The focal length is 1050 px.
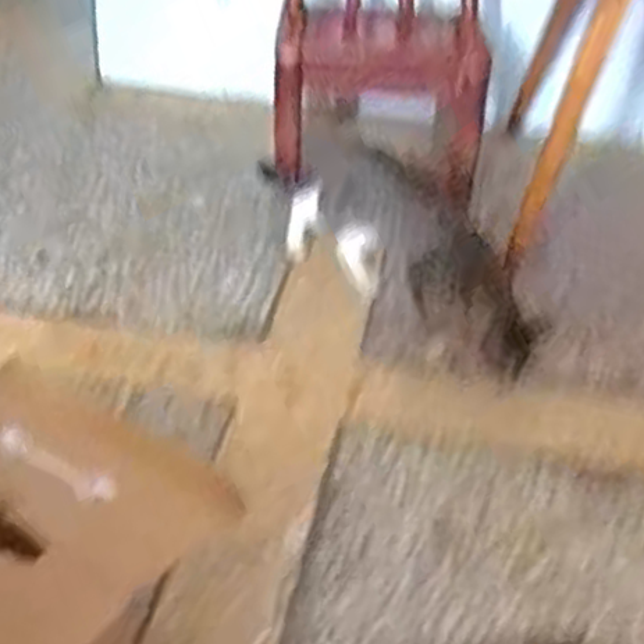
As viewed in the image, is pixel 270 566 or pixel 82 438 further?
pixel 270 566

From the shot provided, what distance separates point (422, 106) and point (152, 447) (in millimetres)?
1211

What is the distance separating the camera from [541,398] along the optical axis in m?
1.553

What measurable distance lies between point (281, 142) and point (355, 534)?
3.067ft

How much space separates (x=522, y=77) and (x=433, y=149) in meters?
0.327

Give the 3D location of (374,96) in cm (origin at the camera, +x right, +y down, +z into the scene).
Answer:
(10.2, -44.5, 210.0)

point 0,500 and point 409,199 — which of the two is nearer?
point 0,500

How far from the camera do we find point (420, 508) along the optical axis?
4.431 ft

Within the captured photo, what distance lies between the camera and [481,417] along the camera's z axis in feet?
4.988

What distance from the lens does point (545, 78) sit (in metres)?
2.287

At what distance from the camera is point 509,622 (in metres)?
1.212

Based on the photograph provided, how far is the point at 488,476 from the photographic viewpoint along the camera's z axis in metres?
1.410

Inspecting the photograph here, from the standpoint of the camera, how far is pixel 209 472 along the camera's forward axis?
1.043m

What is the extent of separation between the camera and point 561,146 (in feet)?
5.684

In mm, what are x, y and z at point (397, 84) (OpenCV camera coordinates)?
(144, -462, 2073)

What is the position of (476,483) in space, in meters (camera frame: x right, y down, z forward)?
(0.202, 0.213, 1.401)

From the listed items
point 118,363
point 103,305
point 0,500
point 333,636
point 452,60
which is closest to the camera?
point 0,500

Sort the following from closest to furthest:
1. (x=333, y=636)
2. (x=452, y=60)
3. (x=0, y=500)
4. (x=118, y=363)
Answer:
1. (x=0, y=500)
2. (x=333, y=636)
3. (x=118, y=363)
4. (x=452, y=60)

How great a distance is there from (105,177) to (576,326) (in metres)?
0.928

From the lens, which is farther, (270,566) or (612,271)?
(612,271)

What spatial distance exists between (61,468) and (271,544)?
32.4cm

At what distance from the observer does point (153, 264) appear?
184.5 centimetres

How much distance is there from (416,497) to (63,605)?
1.958ft
